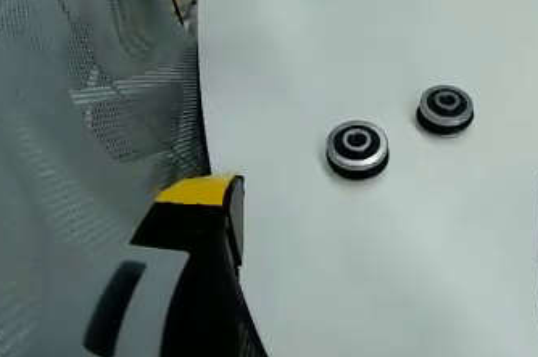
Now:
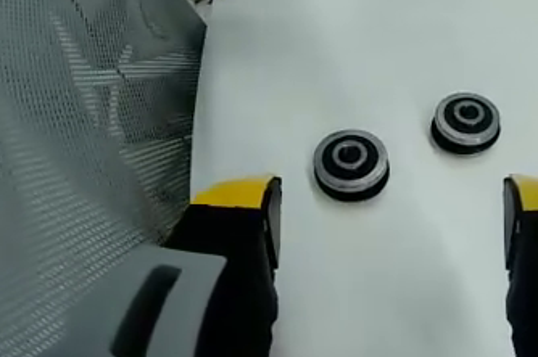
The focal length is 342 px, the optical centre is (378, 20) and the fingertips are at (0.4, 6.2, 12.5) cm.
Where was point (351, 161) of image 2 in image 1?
[359, 145]
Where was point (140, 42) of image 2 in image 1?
[138, 57]
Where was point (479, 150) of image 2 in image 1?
[458, 130]
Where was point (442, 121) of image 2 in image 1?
[426, 108]
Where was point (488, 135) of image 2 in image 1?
[465, 117]
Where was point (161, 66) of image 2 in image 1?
[158, 79]
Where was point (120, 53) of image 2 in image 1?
[122, 68]
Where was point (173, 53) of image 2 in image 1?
[166, 67]
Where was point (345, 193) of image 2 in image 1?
[355, 172]
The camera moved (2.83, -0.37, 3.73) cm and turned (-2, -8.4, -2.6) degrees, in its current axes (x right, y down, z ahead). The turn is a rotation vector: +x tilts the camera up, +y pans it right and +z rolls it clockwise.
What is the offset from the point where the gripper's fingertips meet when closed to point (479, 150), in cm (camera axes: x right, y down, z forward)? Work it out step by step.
Same point in image 1: (458, 130)
Lens distortion: too large to triangulate
Estimated depth ≈ 19.1 cm
Right of the camera ≈ 6.1 cm
Down from the camera ≈ 8.0 cm
From the fingertips = (right, down, depth) - fingertips = (6.1, 8.0, 19.1) - (0.4, 6.2, 12.5) = (5.7, 1.8, 6.6) cm
Between the fingers? no
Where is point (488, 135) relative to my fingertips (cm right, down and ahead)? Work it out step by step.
Same point in image 1: (465, 117)
Lens distortion: too large to triangulate
Estimated depth ≈ 19.1 cm
Right of the camera ≈ 6.7 cm
Down from the camera ≈ 7.0 cm
From the fingertips = (right, down, depth) - fingertips = (6.7, 7.0, 19.1) - (0.4, 6.2, 12.5) = (6.3, 0.8, 6.6) cm
Between the fingers? no
